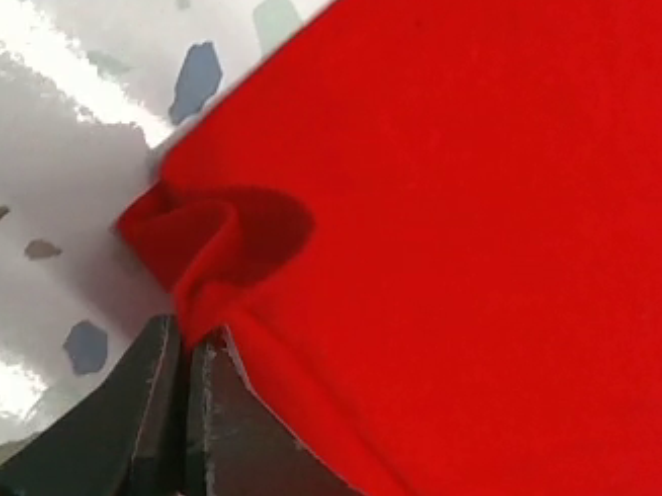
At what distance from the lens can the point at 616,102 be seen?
30.4cm

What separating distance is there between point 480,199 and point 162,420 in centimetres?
19.7

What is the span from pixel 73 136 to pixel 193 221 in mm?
38

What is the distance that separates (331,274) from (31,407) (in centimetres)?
9.7

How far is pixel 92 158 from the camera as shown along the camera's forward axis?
183mm

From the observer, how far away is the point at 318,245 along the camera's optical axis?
0.786 feet

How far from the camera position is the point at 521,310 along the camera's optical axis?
31.0 cm

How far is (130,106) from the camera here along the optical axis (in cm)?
18.5

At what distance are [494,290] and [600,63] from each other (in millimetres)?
89

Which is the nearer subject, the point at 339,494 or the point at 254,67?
the point at 339,494

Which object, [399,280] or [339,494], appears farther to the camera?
[399,280]

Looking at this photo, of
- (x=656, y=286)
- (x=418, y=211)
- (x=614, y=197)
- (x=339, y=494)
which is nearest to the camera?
(x=339, y=494)

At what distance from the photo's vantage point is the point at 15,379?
18.9 centimetres

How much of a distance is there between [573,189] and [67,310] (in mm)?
195

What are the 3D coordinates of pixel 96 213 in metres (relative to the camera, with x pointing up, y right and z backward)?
(0.008, -0.058, -0.189)

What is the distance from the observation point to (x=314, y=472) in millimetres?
82

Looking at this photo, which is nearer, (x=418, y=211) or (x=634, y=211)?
(x=418, y=211)

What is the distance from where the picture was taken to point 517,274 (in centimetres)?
30.0

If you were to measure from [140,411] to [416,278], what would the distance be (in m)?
0.18

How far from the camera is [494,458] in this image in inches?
13.28

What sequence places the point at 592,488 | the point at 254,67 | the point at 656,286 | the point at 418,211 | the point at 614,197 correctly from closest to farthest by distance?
1. the point at 254,67
2. the point at 418,211
3. the point at 614,197
4. the point at 656,286
5. the point at 592,488

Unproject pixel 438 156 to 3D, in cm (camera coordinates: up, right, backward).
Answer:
(2.9, 3.4, -25.7)

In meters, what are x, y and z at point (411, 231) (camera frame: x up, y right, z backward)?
(0.005, 0.026, -0.261)
